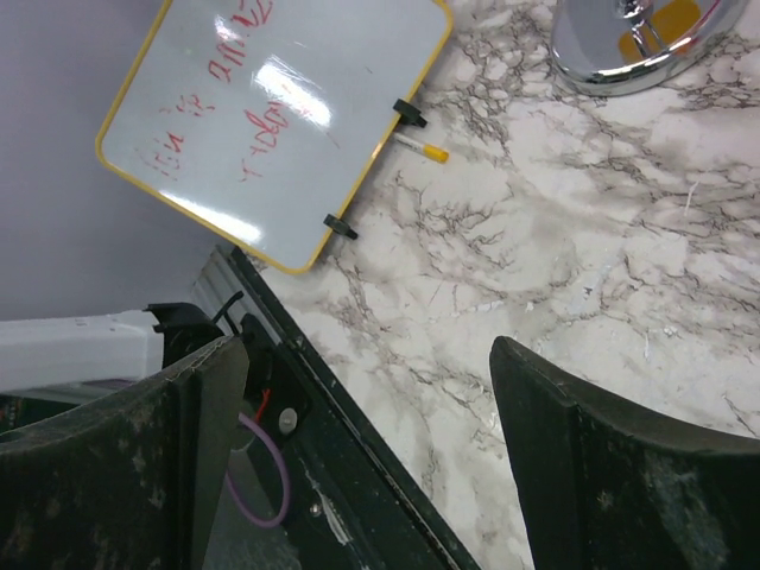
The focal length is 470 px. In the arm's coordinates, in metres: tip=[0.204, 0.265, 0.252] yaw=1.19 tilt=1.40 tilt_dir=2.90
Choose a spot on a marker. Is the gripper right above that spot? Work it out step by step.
Marker: pixel (434, 153)
Going straight down, the gripper lands at: (602, 442)
Gap right in the image ≈ -0.099 m
Gap up in the image ≈ 0.305 m
Image right, in the arm's axes = (cos(yaw), sin(yaw)) = (cos(1.19), sin(1.19)) = (0.372, 0.928)
Image up, in the arm's axes = (-sin(yaw), cos(yaw)) = (-0.928, 0.372)
Move = gap right × image right + gap up × image up = -0.099 × (0.372, 0.928) + 0.305 × (-0.928, 0.372) = (-0.320, 0.022) m
Goal = tip + move = (0.204, 0.265) + (-0.320, 0.022) = (-0.116, 0.287) m
Length of the move = √((-0.320)² + 0.022²) = 0.321 m
Lined up (within 0.02 m)? 0.321 ≥ 0.02, so no
